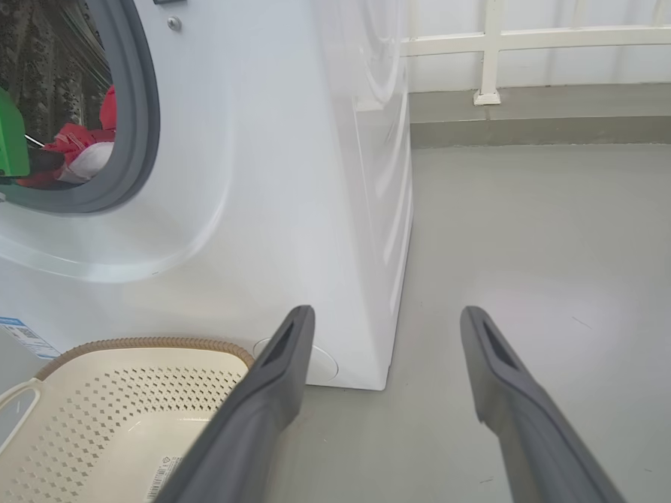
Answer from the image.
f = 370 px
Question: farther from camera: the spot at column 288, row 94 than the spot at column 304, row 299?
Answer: nope

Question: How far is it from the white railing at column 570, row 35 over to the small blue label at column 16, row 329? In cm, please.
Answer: approx. 121 cm

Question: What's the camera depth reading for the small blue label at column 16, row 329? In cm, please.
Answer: approx. 56 cm

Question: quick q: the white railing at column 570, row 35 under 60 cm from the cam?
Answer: nope

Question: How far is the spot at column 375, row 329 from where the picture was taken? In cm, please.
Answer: approx. 38 cm

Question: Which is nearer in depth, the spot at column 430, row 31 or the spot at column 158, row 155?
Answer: the spot at column 158, row 155

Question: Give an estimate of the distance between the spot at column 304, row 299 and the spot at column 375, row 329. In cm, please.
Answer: approx. 8 cm

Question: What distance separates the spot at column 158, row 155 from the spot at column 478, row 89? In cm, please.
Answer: approx. 93 cm

